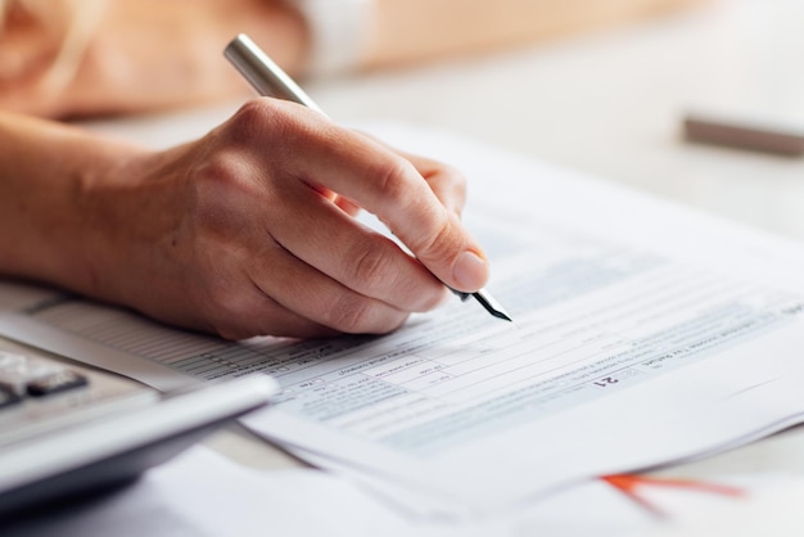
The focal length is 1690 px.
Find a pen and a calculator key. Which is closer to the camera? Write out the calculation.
Pen: at (293, 93), depth: about 54.6 cm
Calculator key: at (55, 383), depth: about 41.2 cm
Depths: 41.2 < 54.6
Answer: calculator key
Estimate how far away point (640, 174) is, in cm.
71.6
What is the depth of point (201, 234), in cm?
51.1
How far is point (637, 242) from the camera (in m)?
0.594
